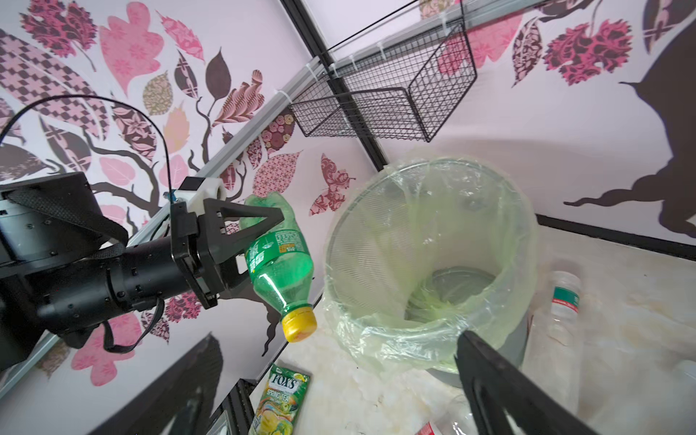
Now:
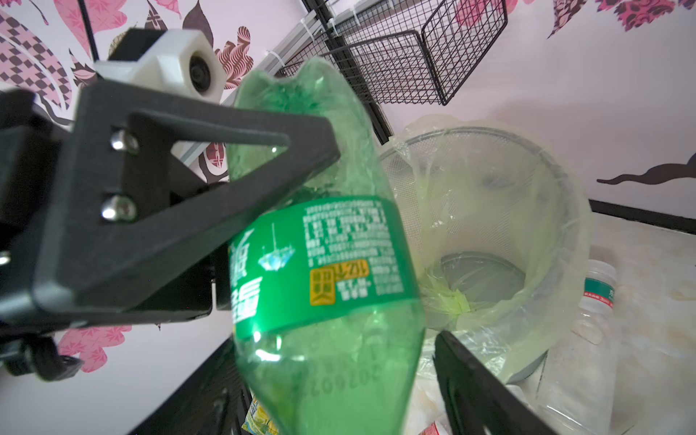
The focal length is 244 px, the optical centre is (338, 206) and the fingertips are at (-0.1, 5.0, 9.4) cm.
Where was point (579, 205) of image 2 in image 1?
[529, 221]
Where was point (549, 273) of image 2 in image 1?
[506, 274]
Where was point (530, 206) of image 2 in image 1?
[498, 224]
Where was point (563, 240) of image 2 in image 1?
[517, 249]
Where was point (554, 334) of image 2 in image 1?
[513, 322]
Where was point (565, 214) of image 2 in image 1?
[519, 228]
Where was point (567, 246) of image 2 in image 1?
[519, 253]
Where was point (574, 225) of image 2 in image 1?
[525, 237]
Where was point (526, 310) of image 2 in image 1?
[489, 301]
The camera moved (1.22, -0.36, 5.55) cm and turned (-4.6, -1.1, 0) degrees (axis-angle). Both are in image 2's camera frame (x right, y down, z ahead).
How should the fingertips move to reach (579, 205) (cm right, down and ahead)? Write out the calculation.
Same point in image 1: (529, 221)
Lens distortion: small
Without the rotation = (529, 221) rotated by (4.6, 1.1, 0) degrees = (536, 201)
Shift in x = 536 − 579 = -43 px
Pixels from centre = 536 − 338 = 198 px
Depth = (focal length × move right − pixels from centre × move ahead) ÷ shift = (244 × 1.22 − 198 × 5.55) ÷ (-43) = (297.68 − 1098.9) ÷ (-43) = -801.22 ÷ (-43) = 18.6 cm
Right of the camera = (x − centre x) × depth ÷ focal length = (579 − 338) × 18.6 ÷ 244 = 18.4 cm
Down from the camera = (y − centre y) × depth ÷ focal length = (205 − 206) × 18.6 ÷ 244 = -0.1 cm
Offset = (right, down, depth) − fingertips = (18.4, -0.1, 18.6) − (-0.1, 5.0, 9.4) = (18.5, -5.1, 9.2) cm
If I closed now, would that point be between the fingertips? no
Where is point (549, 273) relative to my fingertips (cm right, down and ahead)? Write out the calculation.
Same point in image 1: (506, 274)
Lens distortion: small
Without the rotation = (506, 274) rotated by (4.6, 1.1, 0) degrees = (510, 254)
Shift in x = 510 − 549 = -39 px
Pixels from centre = 510 − 338 = 172 px
Depth = (focal length × move right − pixels from centre × move ahead) ÷ shift = (244 × 1.22 − 172 × 5.55) ÷ (-39) = (297.68 − 954.6) ÷ (-39) = -656.92 ÷ (-39) = 16.8 cm
Right of the camera ≈ 14.6 cm
Down from the camera ≈ 4.4 cm
Offset = (right, down, depth) − fingertips = (14.6, 4.4, 16.8) − (-0.1, 5.0, 9.4) = (14.7, -0.6, 7.4) cm
If I closed now, would that point be between the fingertips? no
